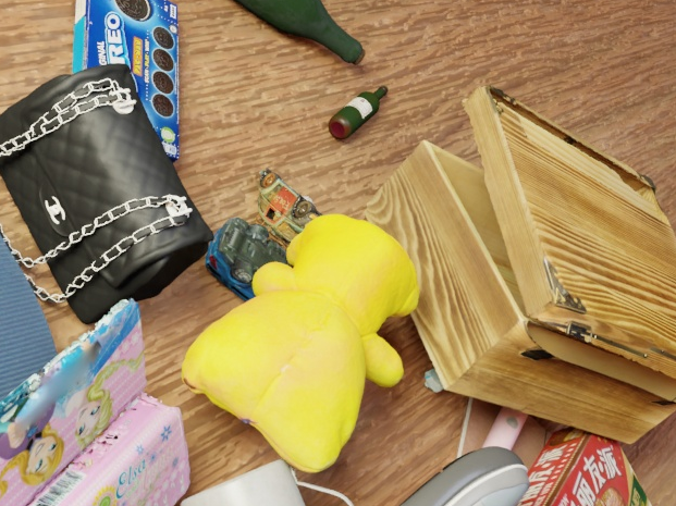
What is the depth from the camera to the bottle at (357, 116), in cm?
97.6
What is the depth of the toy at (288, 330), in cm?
71.6
